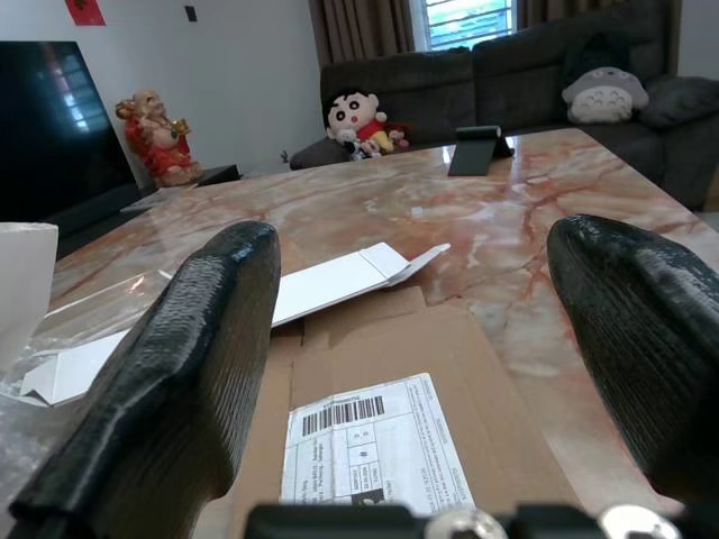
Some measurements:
the spot at pixel (371, 279) vs the spot at pixel (572, 478) farther:
the spot at pixel (371, 279)
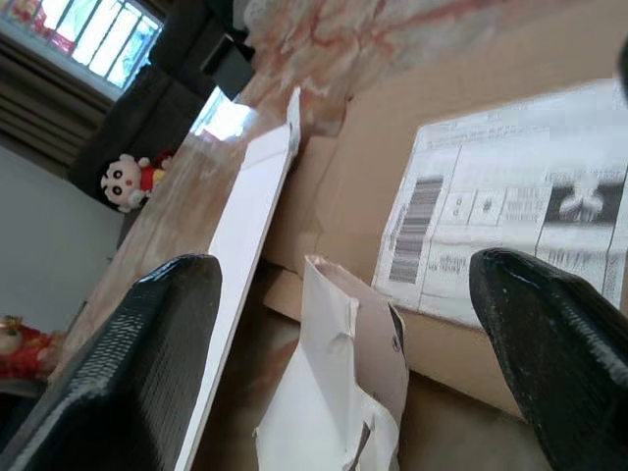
the spot at pixel (489, 220) vs the spot at pixel (193, 285) farther:
the spot at pixel (489, 220)
